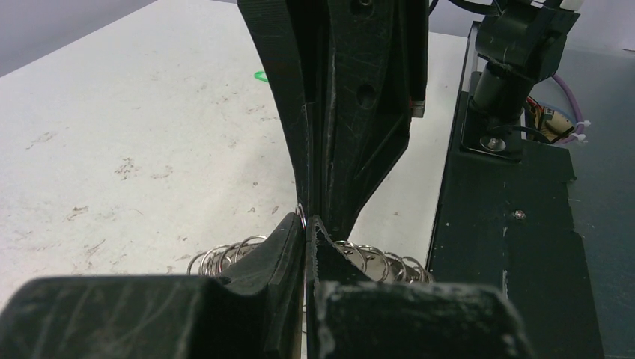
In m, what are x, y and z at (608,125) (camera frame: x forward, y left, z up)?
(0.432, -0.395, 0.079)

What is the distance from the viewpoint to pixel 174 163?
386 millimetres

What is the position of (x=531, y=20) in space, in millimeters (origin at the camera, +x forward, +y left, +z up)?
(325, -219, 166)

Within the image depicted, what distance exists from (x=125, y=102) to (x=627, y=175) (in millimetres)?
658

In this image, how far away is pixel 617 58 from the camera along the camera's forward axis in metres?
0.557

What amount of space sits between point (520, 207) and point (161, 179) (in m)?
0.394

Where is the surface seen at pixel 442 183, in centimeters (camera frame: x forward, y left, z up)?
(36.7, -14.4, 0.0)

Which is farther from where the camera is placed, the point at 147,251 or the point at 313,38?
the point at 147,251

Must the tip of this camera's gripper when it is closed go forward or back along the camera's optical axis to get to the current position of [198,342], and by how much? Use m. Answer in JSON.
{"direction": "back", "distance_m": 0.115}

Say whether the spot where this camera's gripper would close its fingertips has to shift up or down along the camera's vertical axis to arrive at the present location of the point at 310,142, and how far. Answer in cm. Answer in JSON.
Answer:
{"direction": "up", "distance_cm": 3.5}

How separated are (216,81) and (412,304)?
1.765ft

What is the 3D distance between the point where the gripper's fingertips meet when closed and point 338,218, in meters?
0.016

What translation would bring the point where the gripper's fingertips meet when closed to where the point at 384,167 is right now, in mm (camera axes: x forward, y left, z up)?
(31, -43, 26)

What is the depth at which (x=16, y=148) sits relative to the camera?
1.327ft

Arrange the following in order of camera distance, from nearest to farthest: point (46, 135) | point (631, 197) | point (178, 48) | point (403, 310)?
1. point (403, 310)
2. point (631, 197)
3. point (46, 135)
4. point (178, 48)

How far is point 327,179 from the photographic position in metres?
0.147

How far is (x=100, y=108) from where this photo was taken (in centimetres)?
46.4

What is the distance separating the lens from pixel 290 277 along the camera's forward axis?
9.2 centimetres

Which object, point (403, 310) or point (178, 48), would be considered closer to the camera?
point (403, 310)

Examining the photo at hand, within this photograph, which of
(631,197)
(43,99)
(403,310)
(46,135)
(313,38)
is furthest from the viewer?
(43,99)

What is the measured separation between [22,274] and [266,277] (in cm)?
33.7

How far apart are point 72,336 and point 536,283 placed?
34.0 cm

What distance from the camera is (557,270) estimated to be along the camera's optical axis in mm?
289

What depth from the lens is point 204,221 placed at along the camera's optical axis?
0.330m

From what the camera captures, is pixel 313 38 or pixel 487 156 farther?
pixel 487 156

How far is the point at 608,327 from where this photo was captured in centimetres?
25.7

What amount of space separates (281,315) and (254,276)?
0.012 meters
